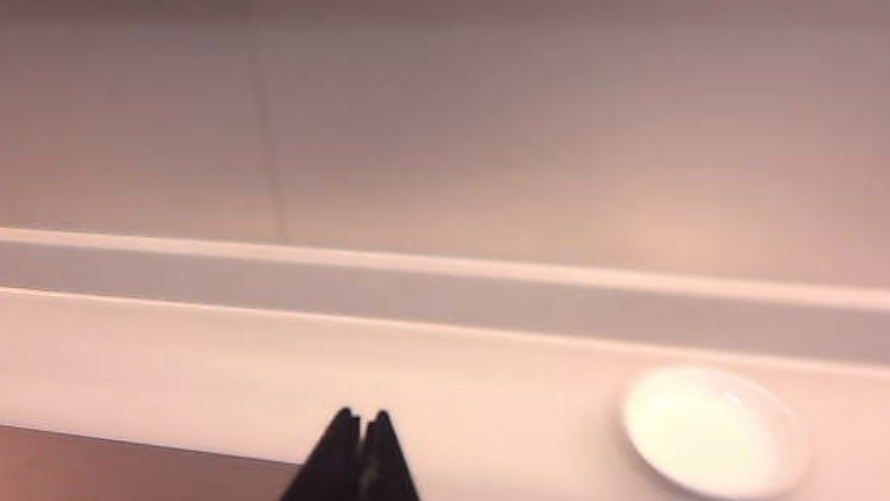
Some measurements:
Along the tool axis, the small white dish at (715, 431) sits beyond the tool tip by 24 centimeters.
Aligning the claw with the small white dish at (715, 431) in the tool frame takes 18 centimeters to the right and 30 centimeters down.
